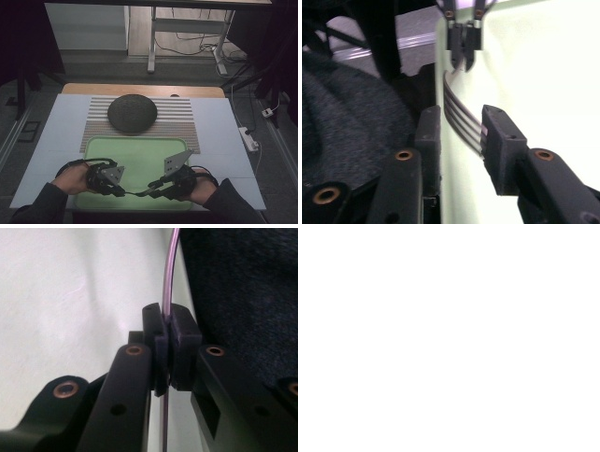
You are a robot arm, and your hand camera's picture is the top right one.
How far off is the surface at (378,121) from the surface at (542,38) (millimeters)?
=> 229 millimeters
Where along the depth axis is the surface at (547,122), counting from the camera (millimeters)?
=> 204 millimeters
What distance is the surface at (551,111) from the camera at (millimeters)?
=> 210 millimeters
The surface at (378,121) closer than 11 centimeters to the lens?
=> no
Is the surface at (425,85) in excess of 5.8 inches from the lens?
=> yes
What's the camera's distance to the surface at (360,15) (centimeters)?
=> 35.8 centimeters
